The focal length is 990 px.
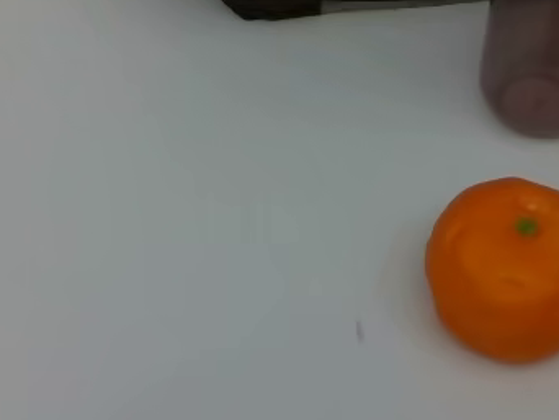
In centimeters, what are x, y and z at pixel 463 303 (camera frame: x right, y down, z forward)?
(7.4, 3.8, 40.1)

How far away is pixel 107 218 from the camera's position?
1.554 ft

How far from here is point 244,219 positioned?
47.2cm

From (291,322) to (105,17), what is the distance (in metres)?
0.22

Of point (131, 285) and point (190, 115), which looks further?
point (190, 115)

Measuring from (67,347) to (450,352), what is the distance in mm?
166

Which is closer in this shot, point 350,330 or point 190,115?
point 350,330

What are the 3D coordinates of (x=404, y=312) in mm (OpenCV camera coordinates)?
(55, 46, 440)

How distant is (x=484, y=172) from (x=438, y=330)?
9.3 cm

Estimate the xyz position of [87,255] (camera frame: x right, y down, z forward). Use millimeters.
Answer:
(-89, 21, 462)

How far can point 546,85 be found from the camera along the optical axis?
469 millimetres

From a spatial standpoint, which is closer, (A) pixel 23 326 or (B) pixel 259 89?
(A) pixel 23 326

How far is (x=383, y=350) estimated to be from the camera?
42.9 centimetres

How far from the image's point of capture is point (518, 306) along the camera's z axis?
0.39m

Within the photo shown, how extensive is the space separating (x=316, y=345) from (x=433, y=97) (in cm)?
15.8

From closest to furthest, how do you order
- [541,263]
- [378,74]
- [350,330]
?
[541,263]
[350,330]
[378,74]

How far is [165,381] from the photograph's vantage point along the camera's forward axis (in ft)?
1.39

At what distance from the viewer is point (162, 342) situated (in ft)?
1.42

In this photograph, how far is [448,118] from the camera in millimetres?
507

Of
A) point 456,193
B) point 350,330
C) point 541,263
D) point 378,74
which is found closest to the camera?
point 541,263

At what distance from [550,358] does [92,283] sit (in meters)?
0.20

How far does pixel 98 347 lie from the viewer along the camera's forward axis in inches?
17.07

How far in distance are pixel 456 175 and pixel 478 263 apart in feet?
0.32
